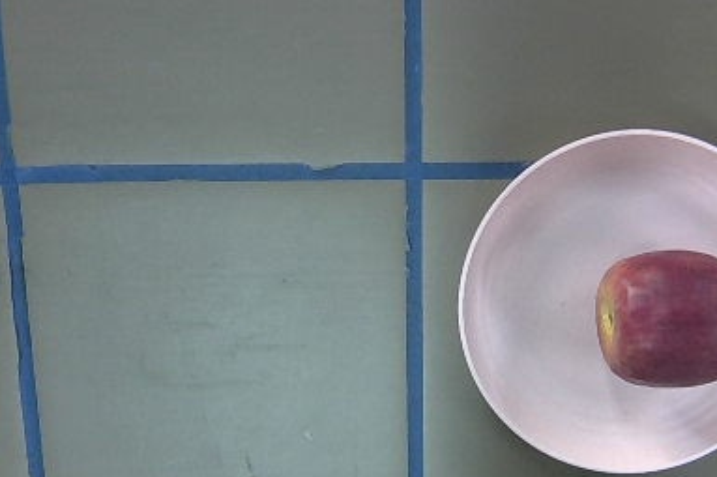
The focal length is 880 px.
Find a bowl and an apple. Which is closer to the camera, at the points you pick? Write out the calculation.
Bowl: at (624, 193), depth ~ 50.2 cm
Apple: at (669, 305), depth ~ 44.6 cm
Depths: 44.6 < 50.2
Answer: apple
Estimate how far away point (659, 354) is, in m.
0.449
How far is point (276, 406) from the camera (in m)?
0.537
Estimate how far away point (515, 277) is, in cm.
51.2
